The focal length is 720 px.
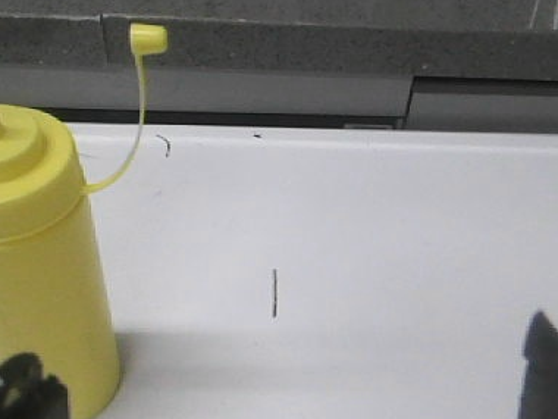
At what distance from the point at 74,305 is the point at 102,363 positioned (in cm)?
5.8

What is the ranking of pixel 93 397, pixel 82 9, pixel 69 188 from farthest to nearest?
pixel 82 9, pixel 93 397, pixel 69 188

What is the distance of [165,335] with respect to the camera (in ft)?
1.375

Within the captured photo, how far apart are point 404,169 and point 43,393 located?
45.3cm

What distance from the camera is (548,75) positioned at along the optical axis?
1.723ft

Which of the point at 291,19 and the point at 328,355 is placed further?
the point at 291,19

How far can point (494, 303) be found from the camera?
44.7 cm

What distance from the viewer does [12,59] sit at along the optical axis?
1.687 ft

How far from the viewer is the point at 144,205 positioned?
0.498 metres

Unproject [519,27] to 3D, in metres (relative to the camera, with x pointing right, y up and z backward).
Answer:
(0.167, 0.127, -0.505)

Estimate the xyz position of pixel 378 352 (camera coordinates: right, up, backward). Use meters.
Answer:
(0.057, -0.082, -0.418)

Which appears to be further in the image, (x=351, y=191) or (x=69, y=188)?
(x=351, y=191)

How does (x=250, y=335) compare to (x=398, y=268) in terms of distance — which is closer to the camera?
(x=250, y=335)

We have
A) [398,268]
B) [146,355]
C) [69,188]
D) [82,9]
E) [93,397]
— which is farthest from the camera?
[82,9]

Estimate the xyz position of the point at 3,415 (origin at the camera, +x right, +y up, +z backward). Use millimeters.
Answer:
(-35, -26, -93)

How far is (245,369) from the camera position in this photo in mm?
405

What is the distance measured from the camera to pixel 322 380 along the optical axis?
403mm

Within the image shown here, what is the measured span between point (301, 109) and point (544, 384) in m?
0.474

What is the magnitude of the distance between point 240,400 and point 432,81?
290 mm

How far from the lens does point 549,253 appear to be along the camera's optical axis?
1.575ft

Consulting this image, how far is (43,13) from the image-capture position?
493 mm

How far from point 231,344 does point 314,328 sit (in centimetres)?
5.0

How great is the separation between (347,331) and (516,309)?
0.350 ft
